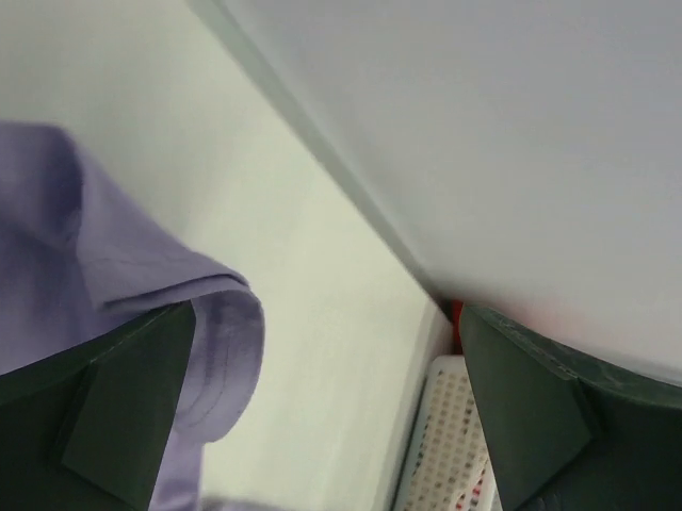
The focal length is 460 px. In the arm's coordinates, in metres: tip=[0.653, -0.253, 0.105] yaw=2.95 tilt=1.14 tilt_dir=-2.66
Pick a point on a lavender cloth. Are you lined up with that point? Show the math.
Lavender cloth: at (23, 252)
Spot straight below the gripper: (153, 274)
Gap right in the picture: about -0.048 m
Gap up in the picture: about 0.020 m
Picture right, in the arm's axes = (cos(yaw), sin(yaw)) = (cos(2.95), sin(2.95)) = (-0.982, 0.190)
Picture up, in the arm's axes = (-sin(yaw), cos(yaw)) = (-0.190, -0.982)
Move = gap right * picture right + gap up * picture up = -0.048 * (-0.982, 0.190) + 0.020 * (-0.190, -0.982) = (0.043, -0.029) m
Goal = tip + move = (0.653, -0.253) + (0.043, -0.029) = (0.696, -0.282) m
Length of the move = sqrt(0.043^2 + (-0.029)^2) = 0.052 m
Lined up (within 0.02 m)? 0.052 >= 0.02, so no
